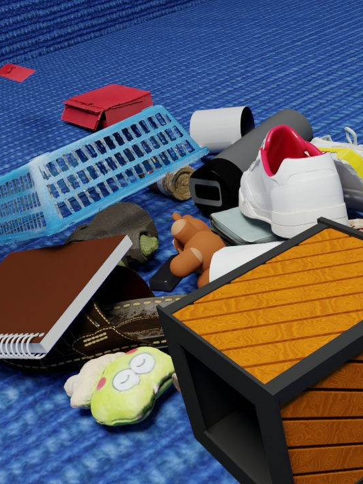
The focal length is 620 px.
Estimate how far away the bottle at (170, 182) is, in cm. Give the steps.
Edge pixels: (148, 186), (189, 186)
True size parallel to the image plane ≈ 6.6 cm
Size in the image = 189 − 148 = 41 px
Distance = focal length × true size ÷ size in the image = 620 × 6.6 ÷ 41 = 99.8 cm
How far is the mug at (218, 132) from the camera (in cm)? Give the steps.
Edge pixels: (189, 127), (254, 127)
True size parallel to the image plane ≈ 11.7 cm
Size in the image = 254 − 189 = 65 px
Distance = focal length × true size ÷ size in the image = 620 × 11.7 ÷ 65 = 111.6 cm
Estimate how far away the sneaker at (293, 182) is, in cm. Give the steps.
Edge pixels: (285, 124), (285, 238)
True size parallel to the image plane ≈ 12.9 cm
Size in the image = 238 − 124 = 114 px
Distance = focal length × true size ÷ size in the image = 620 × 12.9 ÷ 114 = 70.2 cm
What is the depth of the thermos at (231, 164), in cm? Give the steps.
Edge pixels: (195, 203), (309, 121)
True size parallel to the image plane ≈ 21.6 cm
Size in the image = √((309 − 195)² + (203 − 121)²) = 140 px
Distance = focal length × true size ÷ size in the image = 620 × 21.6 ÷ 140 = 95.7 cm
